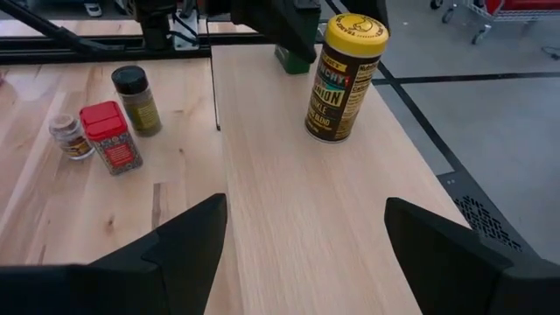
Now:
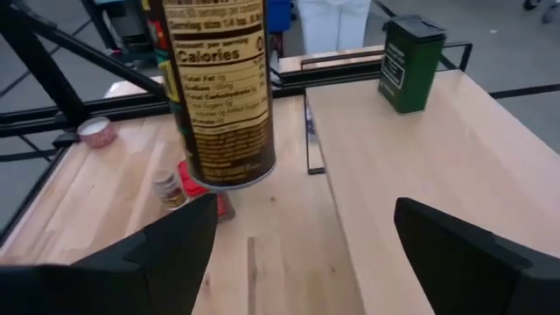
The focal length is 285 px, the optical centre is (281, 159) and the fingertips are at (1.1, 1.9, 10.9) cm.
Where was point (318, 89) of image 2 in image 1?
[221, 48]
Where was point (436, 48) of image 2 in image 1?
[313, 21]
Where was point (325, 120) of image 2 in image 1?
[225, 79]
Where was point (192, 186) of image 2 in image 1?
[95, 131]
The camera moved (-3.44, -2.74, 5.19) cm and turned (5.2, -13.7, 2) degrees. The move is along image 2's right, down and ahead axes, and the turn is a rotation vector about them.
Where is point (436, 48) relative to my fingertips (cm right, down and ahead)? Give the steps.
In image 1: (313, 21)
Lens distortion: small
Without the rotation = (313, 21) rotated by (-5.2, 13.7, -2) degrees = (378, 43)
Shift in x = 378 - 436 = -58 px
Pixels from centre = 378 - 281 = 97 px
Depth = (focal length · move right - pixels from centre · move ahead) / shift = (285 · (-3.44) - 97 · 5.19) / (-58) = (-980.4 - 503.43) / (-58) = -1483.83 / (-58) = 25.6 cm
Right of the camera ≈ 14.1 cm
Down from the camera ≈ -10.1 cm
Offset = (right, down, depth) - fingertips = (14.1, -10.1, 25.6) - (1.1, 1.9, 10.9) = (13.0, -12.0, 14.7) cm
Between the fingers? no
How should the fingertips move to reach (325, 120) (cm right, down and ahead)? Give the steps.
In image 1: (225, 79)
Lens distortion: small
Without the rotation = (225, 79) rotated by (-5.2, 13.7, -2) degrees = (292, 108)
Shift in x = 292 - 325 = -33 px
Pixels from centre = 292 - 281 = 11 px
Depth = (focal length · move right - pixels from centre · move ahead) / shift = (285 · (-3.44) - 11 · 5.19) / (-33) = (-980.4 - 57.09) / (-33) = -1037.49 / (-33) = 31.4 cm
Right of the camera = (x - centre x) · depth / focal length = (325 - 281) · 31.4 / 285 = 4.8 cm
Down from the camera = (y - centre y) · depth / focal length = (120 - 159) · 31.4 / 285 = -4.3 cm
Offset = (right, down, depth) - fingertips = (4.8, -4.3, 31.4) - (1.1, 1.9, 10.9) = (3.7, -6.2, 20.5) cm
Between the fingers? no
